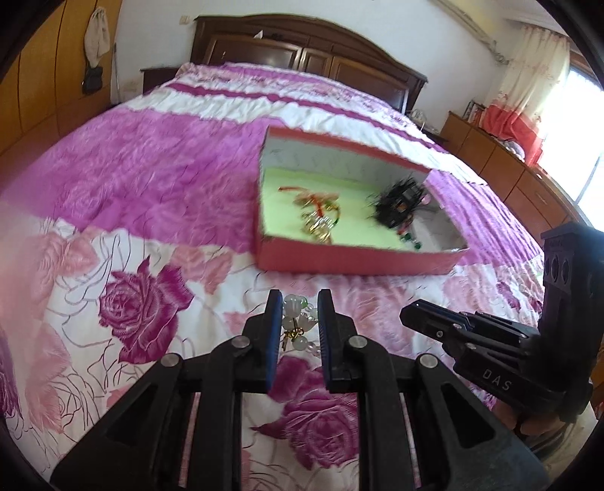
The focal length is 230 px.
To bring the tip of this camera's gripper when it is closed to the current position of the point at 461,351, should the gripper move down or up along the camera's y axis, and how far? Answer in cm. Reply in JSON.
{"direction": "down", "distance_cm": 2.9}

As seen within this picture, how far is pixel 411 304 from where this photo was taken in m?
0.160

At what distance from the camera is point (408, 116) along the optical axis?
1.718 metres

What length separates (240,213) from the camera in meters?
0.257

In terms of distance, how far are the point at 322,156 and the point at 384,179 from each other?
0.370ft

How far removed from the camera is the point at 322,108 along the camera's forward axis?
2.581 ft

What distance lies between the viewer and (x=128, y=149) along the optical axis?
28.3 cm

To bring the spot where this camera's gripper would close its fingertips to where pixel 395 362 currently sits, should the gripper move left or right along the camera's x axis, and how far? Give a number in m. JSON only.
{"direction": "right", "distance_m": 0.034}

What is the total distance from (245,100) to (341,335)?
0.749 meters

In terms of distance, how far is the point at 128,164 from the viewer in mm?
255

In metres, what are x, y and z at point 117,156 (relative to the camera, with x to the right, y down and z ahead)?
(-0.281, -0.131, 0.263)

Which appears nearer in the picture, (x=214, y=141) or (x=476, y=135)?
(x=214, y=141)

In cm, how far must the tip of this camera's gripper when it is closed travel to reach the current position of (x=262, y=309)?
6.4

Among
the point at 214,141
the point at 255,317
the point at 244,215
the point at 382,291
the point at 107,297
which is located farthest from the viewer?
the point at 214,141

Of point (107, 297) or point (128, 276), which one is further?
point (128, 276)

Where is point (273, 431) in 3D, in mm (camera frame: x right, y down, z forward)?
(-16, 122, 111)

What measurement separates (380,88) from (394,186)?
72.45 inches

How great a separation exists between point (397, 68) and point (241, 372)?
2.291m

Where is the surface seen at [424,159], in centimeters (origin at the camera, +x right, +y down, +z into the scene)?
(44.7, -28.9, 70.1)

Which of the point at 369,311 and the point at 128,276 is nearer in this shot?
the point at 128,276

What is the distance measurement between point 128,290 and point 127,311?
0.020m

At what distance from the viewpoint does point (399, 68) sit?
1.478 metres

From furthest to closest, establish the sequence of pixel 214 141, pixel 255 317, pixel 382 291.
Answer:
pixel 214 141
pixel 382 291
pixel 255 317

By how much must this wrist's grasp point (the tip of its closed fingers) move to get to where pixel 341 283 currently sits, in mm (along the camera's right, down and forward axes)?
(43, 8, 96)

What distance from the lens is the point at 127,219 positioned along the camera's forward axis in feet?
0.645

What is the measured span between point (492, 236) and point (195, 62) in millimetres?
2140

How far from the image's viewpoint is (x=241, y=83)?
0.939m
